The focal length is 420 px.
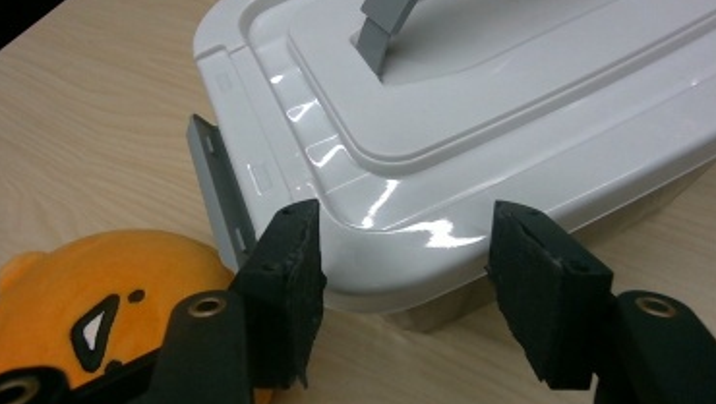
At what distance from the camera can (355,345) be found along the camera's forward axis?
0.233m

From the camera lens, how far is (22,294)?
17.2cm

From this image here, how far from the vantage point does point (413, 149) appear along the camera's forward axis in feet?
0.461

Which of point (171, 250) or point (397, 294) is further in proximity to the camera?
point (171, 250)

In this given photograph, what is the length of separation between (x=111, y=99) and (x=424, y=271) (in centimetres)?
38.7

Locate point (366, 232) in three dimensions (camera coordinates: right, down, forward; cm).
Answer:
(0.3, 0.9, 12.5)

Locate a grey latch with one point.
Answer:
(215,192)

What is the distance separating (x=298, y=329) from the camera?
0.252ft

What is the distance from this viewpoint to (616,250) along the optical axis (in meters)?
0.230

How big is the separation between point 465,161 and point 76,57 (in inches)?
18.30

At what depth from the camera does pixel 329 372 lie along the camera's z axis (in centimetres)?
22.8

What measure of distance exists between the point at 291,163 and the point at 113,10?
452 millimetres

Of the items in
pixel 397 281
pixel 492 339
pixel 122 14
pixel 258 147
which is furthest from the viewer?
pixel 122 14

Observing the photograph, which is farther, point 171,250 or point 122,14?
point 122,14

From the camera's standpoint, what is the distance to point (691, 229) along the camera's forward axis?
22.9 cm

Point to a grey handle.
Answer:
(393, 10)

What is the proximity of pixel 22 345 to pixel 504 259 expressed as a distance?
173mm

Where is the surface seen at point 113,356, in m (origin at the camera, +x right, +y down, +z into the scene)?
(-0.086, 0.055, 0.150)

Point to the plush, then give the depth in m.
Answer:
[86, 283], 0.167 m

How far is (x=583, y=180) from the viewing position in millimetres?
118
